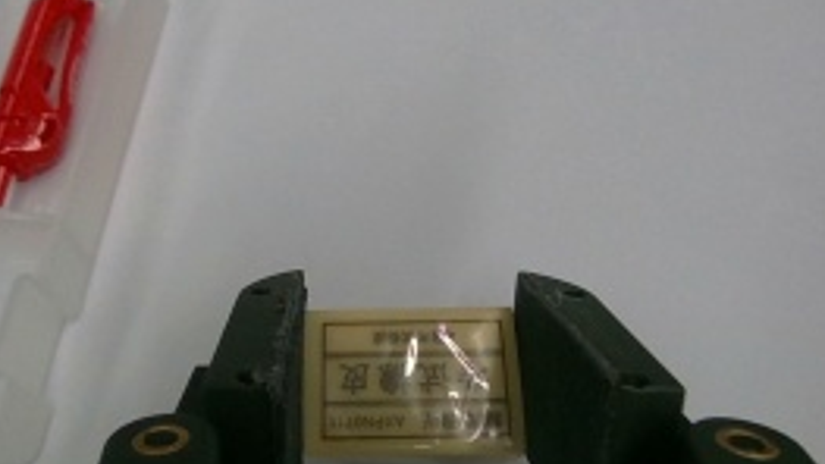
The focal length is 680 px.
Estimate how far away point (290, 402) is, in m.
0.080
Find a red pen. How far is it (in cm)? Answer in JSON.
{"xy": [26, 133], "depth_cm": 14.7}
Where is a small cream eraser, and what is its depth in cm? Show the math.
Pixel: (412, 384)
Opposite edges: (414, 311), (414, 456)
Span in the image = 456 - 311 = 145 px
True span ≈ 2.0 cm
Depth = focal length · true span / span in the image = 680 · 2.0 / 145 = 9.4 cm
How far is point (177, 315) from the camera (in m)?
0.139
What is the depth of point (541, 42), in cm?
16.3
